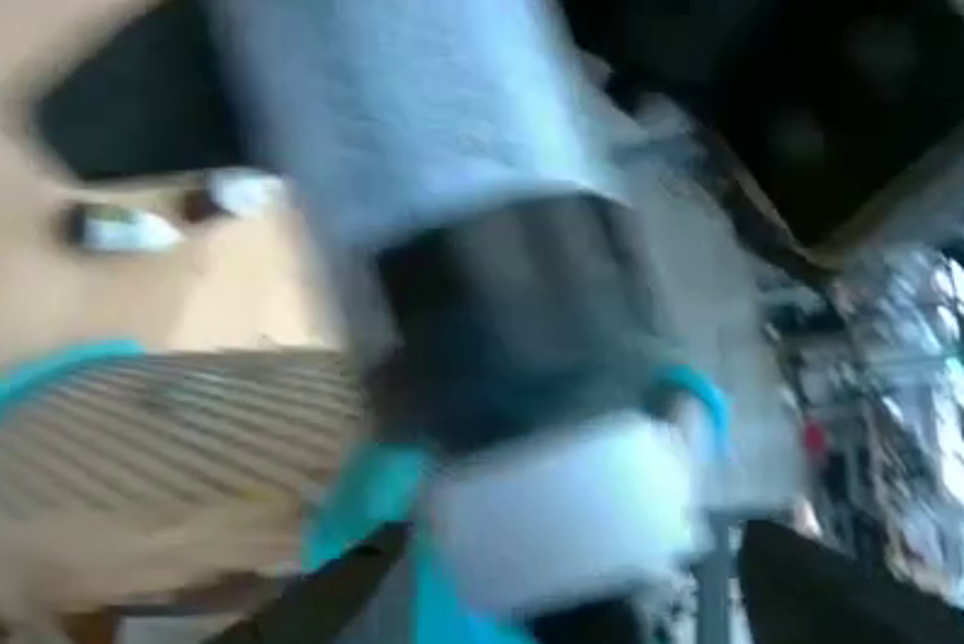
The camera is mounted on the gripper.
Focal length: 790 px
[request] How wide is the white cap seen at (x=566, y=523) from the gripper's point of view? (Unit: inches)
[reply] 0.7 inches.
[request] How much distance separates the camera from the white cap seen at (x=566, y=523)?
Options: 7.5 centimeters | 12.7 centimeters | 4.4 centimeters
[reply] 7.5 centimeters
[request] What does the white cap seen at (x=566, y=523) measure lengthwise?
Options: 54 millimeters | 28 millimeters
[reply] 28 millimeters
